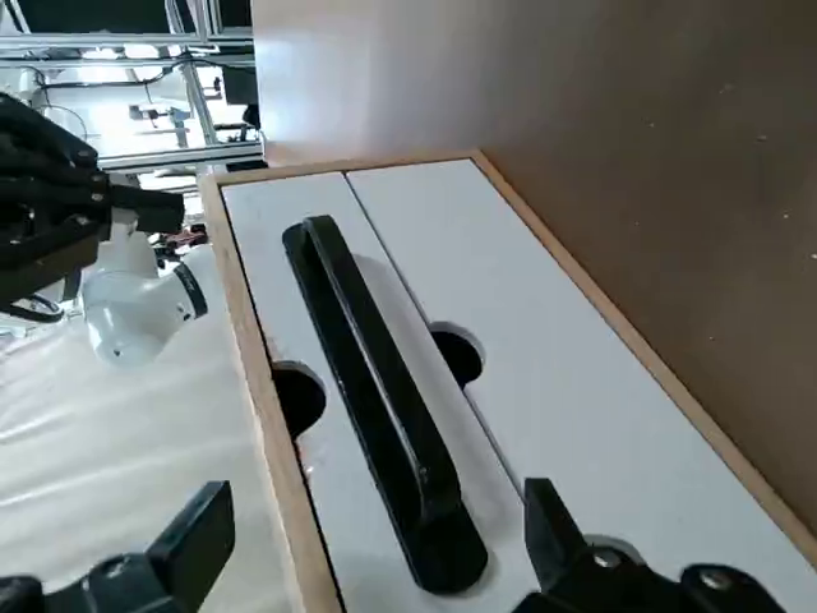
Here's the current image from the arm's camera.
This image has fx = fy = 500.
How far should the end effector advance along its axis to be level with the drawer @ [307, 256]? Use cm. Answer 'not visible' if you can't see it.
approx. 11.8 centimetres

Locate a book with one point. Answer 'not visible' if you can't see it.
not visible

